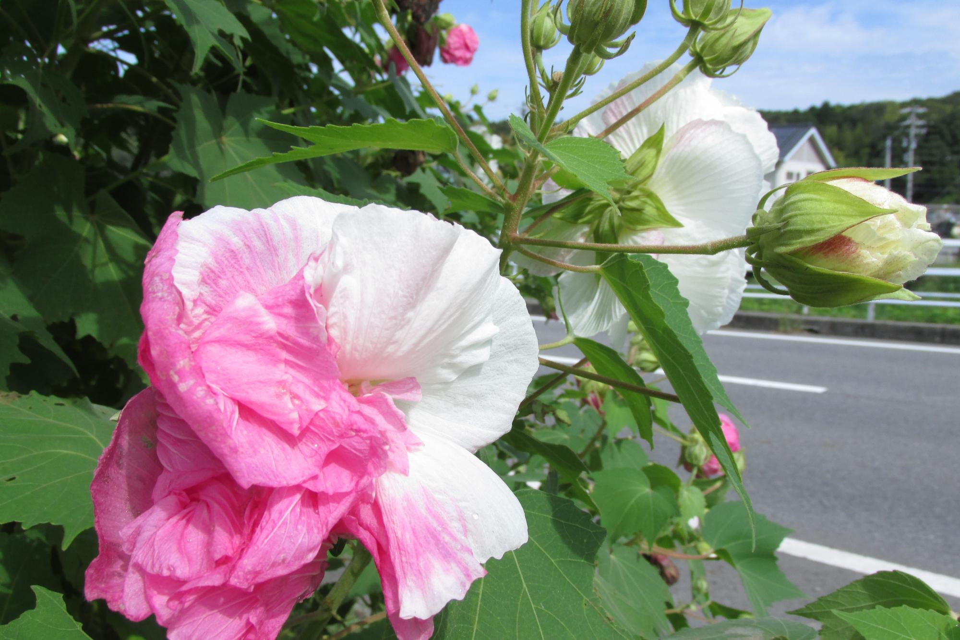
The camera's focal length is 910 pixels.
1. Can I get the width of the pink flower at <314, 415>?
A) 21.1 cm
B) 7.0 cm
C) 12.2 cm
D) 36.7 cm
C) 12.2 cm
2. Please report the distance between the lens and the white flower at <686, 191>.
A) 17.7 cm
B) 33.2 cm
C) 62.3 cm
B) 33.2 cm
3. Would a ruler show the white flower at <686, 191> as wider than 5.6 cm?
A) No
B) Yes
B) Yes
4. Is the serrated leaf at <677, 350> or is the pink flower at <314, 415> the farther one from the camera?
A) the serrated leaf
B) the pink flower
A) the serrated leaf
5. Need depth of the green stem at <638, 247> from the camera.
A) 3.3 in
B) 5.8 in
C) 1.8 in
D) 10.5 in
D) 10.5 in
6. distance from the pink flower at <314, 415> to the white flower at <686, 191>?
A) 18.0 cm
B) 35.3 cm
A) 18.0 cm
